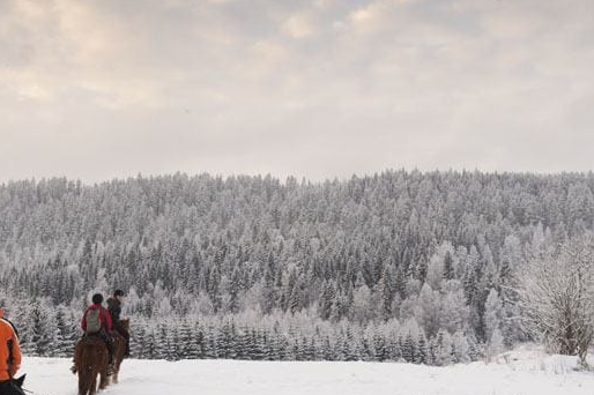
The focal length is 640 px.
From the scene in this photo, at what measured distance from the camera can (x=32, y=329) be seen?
55888 mm

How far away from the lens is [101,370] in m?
14.1

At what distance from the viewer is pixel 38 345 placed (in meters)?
55.7

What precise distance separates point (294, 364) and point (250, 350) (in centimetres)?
4802

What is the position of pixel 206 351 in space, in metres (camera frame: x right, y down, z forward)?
(-9.29, 15.81, 64.31)

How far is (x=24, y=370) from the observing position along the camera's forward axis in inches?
678

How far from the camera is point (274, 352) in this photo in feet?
222

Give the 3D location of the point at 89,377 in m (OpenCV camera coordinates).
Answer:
(-4.52, 3.92, 13.60)

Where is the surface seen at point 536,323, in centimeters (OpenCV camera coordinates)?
(1093, 584, 2953)

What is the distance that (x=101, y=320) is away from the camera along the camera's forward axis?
14.5 meters

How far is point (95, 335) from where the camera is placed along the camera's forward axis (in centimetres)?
1419

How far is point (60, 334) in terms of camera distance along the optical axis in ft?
206

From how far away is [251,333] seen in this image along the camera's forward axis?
69.9 meters
